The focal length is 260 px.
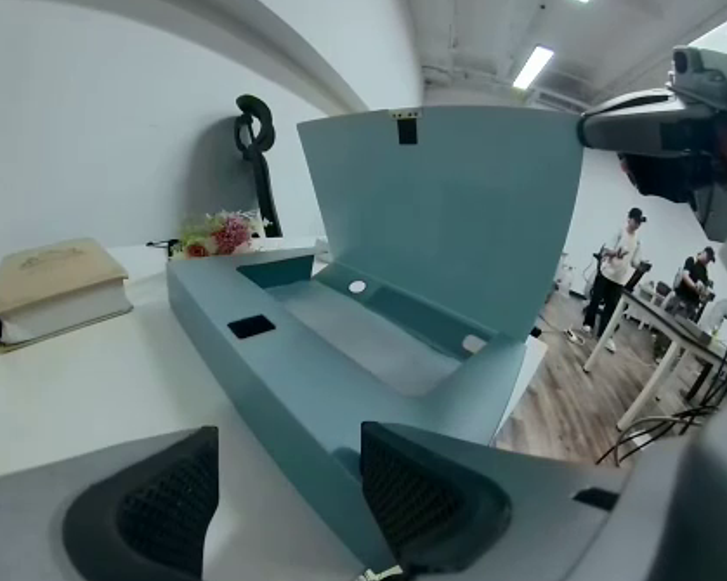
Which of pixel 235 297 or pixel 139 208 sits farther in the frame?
pixel 139 208

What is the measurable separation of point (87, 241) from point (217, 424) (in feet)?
1.24

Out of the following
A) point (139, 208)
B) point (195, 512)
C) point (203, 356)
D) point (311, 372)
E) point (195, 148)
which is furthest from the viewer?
point (195, 148)

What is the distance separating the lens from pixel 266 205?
68.5cm

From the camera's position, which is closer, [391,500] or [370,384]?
[391,500]

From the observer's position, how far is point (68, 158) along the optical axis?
309mm

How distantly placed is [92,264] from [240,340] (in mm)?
251

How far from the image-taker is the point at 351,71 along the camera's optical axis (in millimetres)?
1292

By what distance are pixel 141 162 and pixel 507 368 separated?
0.87m

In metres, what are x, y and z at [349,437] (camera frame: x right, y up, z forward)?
(-0.004, -0.068, 0.113)

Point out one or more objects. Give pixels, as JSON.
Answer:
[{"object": "cover", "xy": [455, 212]}]

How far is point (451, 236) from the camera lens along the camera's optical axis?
274 millimetres

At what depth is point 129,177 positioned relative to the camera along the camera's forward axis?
485 mm

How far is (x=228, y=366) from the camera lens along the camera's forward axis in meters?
0.16

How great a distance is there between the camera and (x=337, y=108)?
1.60 meters

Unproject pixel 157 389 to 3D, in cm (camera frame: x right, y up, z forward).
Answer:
(-15.4, -7.8, 15.0)

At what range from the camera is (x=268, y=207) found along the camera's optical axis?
0.69 metres

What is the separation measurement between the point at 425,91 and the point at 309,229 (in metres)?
4.63
